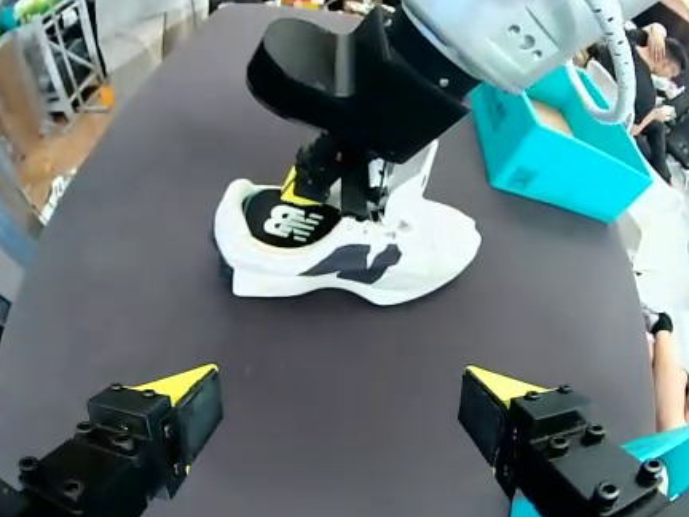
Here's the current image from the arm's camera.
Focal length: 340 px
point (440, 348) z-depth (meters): 0.352
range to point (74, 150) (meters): 1.301
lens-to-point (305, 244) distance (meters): 0.309
